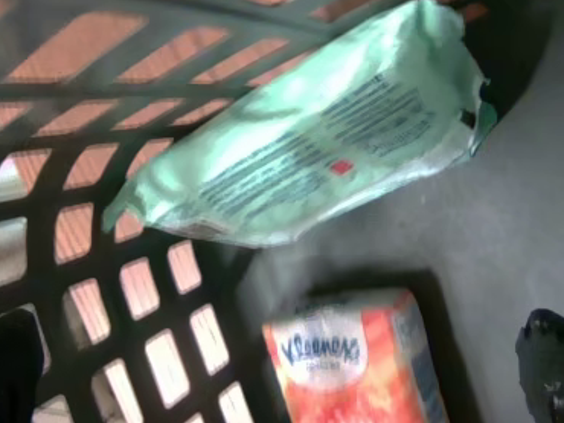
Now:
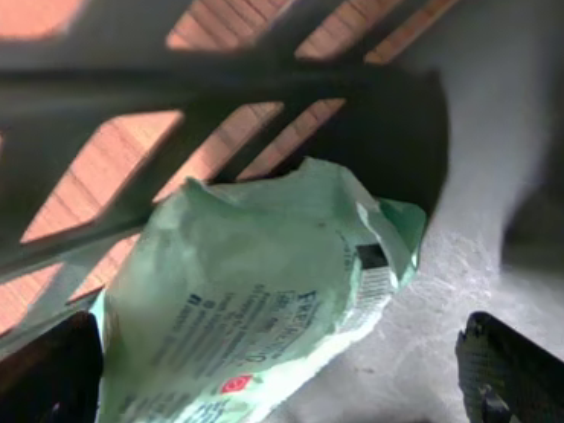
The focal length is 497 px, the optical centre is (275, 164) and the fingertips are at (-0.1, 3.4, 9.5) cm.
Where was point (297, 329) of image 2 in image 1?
[409, 137]
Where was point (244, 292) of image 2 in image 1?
[407, 87]
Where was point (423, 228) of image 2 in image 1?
[489, 126]
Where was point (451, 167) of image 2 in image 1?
[530, 88]
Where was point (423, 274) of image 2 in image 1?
[476, 159]
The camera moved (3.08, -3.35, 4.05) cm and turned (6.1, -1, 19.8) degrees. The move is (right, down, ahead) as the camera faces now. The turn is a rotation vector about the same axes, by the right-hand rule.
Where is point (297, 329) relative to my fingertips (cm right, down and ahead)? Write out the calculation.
In image 1: (409, 137)
Lens distortion: small
Corrected for the turn = (409, 137) rotated by (-6.1, 1, -19.8) degrees = (409, 144)
Disparity in y = 144 - 329 = -185 px
Pixels from centre = 144 - 164 = -20 px
Depth = (focal length * move down - pixels from centre * move ahead) / disparity = (497 * (-3.35) - (-20) * 4.05) / (-185) = (-1664.95 - (-81)) / (-185) = -1583.95 / (-185) = 8.6 cm
Right of the camera = (x - centre x) * depth / focal length = (297 - 275) * 8.6 / 497 = 0.4 cm
Down from the camera = (y - centre y) * depth / focal length = (329 - 164) * 8.6 / 497 = 2.9 cm
From the fingertips = (right, down, depth) - fingertips = (0.4, 2.9, 8.6) - (-0.1, 3.4, 9.5) = (0.5, -0.5, -0.9) cm
Between the fingers? yes
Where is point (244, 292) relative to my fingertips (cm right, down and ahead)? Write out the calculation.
In image 1: (407, 87)
Lens distortion: small
Corrected for the turn = (407, 87) rotated by (-6.1, 1, -19.8) degrees = (389, 98)
Disparity in y = 98 - 292 = -194 px
Pixels from centre = 98 - 164 = -66 px
Depth = (focal length * move down - pixels from centre * move ahead) / disparity = (497 * (-3.35) - (-66) * 4.05) / (-194) = (-1664.95 - (-267.3)) / (-194) = -1397.65 / (-194) = 7.2 cm
Right of the camera = (x - centre x) * depth / focal length = (244 - 275) * 7.2 / 497 = -0.4 cm
Down from the camera = (y - centre y) * depth / focal length = (292 - 164) * 7.2 / 497 = 1.9 cm
From the fingertips = (right, down, depth) - fingertips = (-0.4, 1.9, 7.2) - (-0.1, 3.4, 9.5) = (-0.3, -1.5, -2.3) cm
Between the fingers? no
